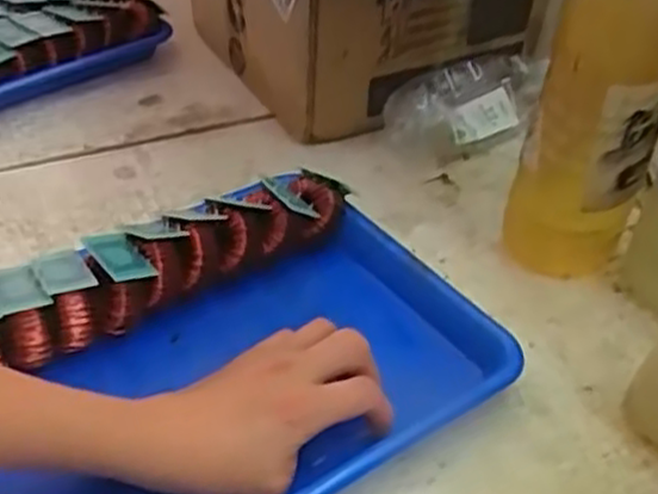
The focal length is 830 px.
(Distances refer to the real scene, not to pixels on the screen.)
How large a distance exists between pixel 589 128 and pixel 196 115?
0.365 meters

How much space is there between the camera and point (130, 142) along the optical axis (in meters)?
0.729

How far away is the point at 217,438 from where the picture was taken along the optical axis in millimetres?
412

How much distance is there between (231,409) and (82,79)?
455 mm

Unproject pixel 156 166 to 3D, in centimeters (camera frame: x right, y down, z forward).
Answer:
(-14.3, -6.7, 70.0)

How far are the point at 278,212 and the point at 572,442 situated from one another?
245mm

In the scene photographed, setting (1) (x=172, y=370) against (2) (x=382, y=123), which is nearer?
(1) (x=172, y=370)

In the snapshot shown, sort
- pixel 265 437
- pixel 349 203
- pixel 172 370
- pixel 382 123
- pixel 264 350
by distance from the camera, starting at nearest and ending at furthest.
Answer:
pixel 265 437 → pixel 264 350 → pixel 172 370 → pixel 349 203 → pixel 382 123

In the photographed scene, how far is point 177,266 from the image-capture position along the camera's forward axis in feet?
1.761

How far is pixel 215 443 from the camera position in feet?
1.350

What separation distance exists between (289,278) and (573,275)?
211 mm

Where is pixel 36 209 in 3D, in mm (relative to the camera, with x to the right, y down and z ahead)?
(-224, -28, 643)

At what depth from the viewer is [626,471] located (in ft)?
1.583

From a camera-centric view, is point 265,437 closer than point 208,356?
Yes

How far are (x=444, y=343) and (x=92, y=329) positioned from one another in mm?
221

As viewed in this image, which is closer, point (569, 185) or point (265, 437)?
point (265, 437)

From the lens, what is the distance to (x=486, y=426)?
1.662ft

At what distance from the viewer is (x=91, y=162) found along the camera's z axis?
2.292 feet

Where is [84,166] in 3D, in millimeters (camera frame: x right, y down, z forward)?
(-202, -66, 695)

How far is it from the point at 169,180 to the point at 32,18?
0.221 meters

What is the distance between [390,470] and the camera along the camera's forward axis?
474 millimetres

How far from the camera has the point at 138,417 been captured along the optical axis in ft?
1.350

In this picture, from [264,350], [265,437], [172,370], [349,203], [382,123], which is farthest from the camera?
[382,123]
